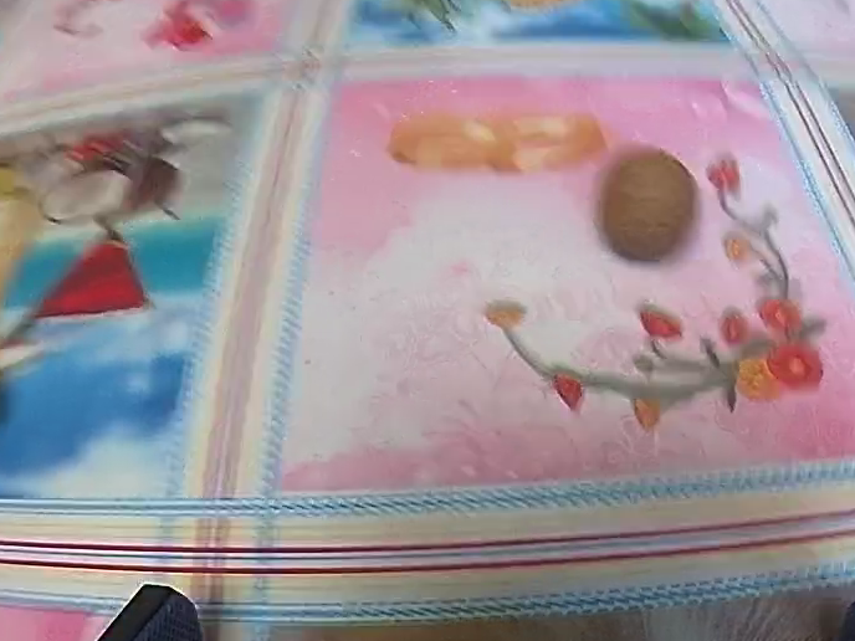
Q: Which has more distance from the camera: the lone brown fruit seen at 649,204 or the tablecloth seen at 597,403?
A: the lone brown fruit
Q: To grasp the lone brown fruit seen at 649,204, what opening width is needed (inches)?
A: approximately 1.0 inches
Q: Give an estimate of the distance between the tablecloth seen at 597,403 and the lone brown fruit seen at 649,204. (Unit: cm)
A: approximately 5.9 centimeters
